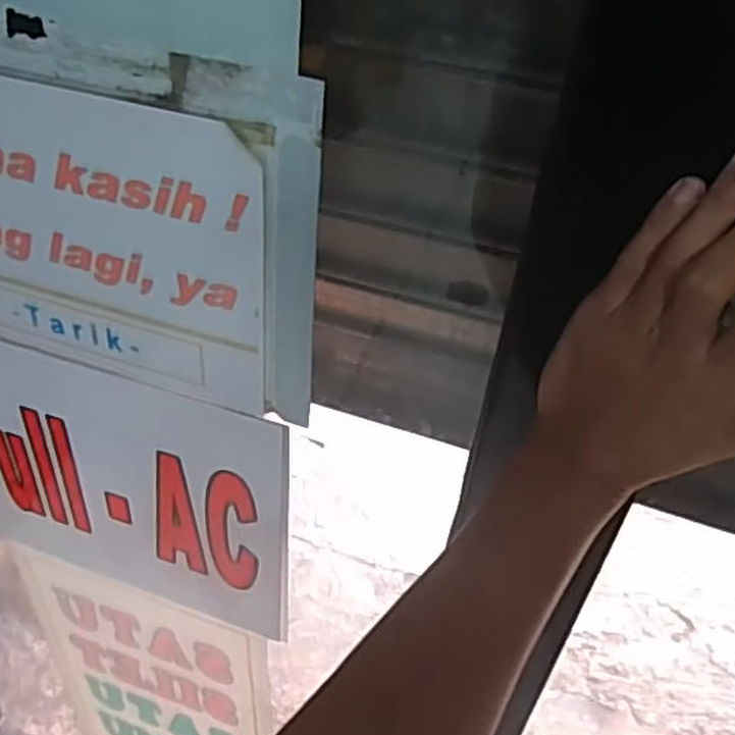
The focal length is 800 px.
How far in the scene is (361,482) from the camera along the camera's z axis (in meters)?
1.89

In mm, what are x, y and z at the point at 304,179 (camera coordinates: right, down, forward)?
(-34, -99, 424)

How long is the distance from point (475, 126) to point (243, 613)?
466 mm

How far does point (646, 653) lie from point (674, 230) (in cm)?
150.2

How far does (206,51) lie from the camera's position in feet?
1.29

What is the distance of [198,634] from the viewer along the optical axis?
801mm

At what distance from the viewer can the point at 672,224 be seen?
354 millimetres

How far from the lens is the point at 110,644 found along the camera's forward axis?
87.0 cm

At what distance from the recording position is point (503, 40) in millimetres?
472

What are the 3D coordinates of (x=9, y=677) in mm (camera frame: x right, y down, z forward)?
(-669, 578, 1448)

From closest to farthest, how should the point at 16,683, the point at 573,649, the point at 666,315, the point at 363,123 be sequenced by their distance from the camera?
1. the point at 666,315
2. the point at 363,123
3. the point at 16,683
4. the point at 573,649

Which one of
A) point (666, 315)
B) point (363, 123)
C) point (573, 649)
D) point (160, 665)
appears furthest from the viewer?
point (573, 649)

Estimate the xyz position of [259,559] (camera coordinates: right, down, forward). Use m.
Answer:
(-0.091, 0.160, 0.667)

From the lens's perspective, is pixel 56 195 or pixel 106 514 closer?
pixel 56 195

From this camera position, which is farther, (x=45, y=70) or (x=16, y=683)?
(x=16, y=683)

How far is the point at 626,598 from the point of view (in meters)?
1.74

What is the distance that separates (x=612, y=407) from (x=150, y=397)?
0.34 m

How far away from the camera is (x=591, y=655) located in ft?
5.34

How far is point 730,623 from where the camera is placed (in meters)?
1.73

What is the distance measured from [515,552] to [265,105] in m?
0.25

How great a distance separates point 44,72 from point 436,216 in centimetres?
27.2

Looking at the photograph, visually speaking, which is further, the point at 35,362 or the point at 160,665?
the point at 160,665

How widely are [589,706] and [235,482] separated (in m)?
1.20
